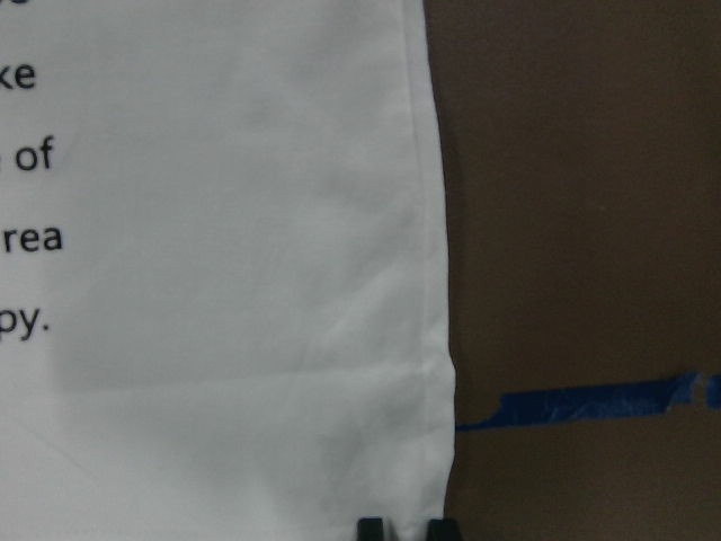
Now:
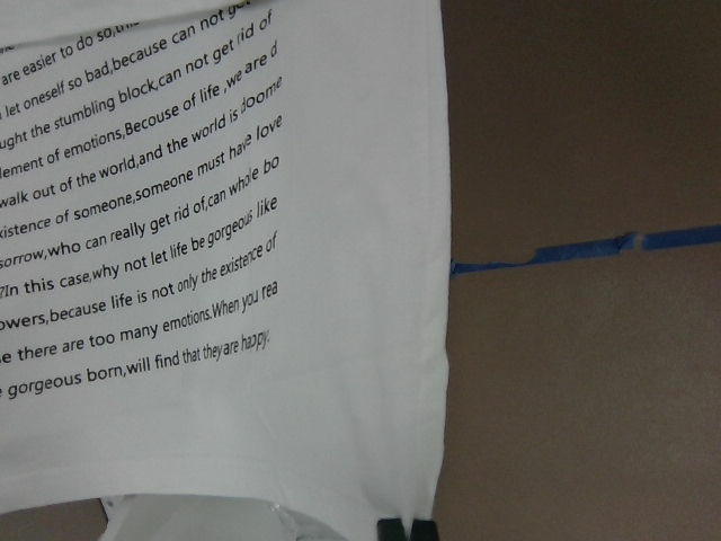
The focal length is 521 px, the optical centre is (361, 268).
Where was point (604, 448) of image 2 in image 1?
out of view
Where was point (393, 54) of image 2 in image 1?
out of view
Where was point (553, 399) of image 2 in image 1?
out of view
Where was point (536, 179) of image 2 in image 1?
[511, 247]
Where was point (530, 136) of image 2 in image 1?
[503, 156]
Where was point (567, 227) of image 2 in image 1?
[566, 351]
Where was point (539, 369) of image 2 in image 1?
out of view
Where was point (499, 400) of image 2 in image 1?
out of view
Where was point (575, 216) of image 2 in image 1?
[582, 331]
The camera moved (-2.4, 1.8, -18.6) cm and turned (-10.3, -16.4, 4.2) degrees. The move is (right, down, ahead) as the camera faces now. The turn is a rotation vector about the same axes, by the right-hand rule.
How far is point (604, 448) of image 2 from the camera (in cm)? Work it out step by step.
Same point in image 1: out of view, so can't triangulate
Depth ≈ 34.3 cm
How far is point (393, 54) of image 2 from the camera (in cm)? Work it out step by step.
Same point in image 1: out of view, so can't triangulate
Depth ≈ 25.1 cm
